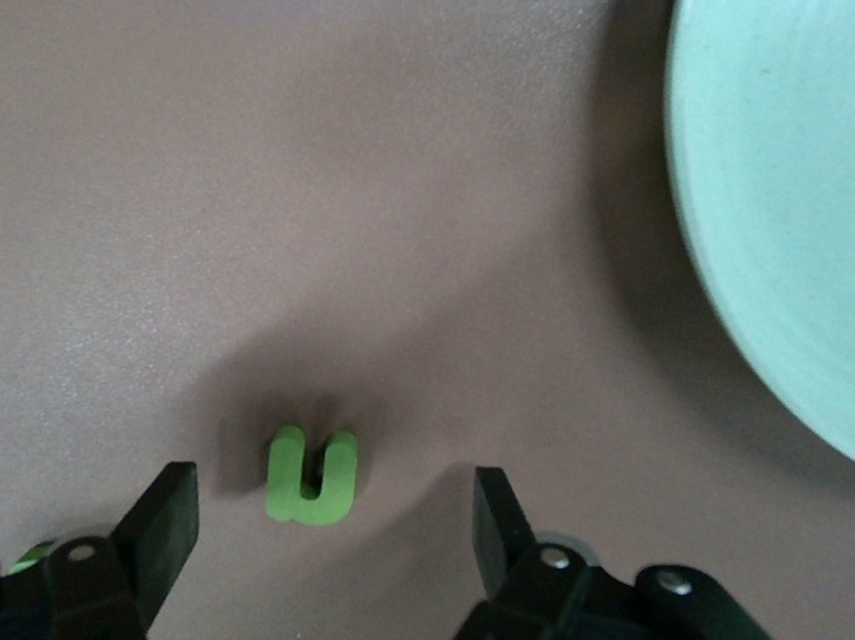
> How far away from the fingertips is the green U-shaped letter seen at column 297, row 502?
roughly 1.4 centimeters
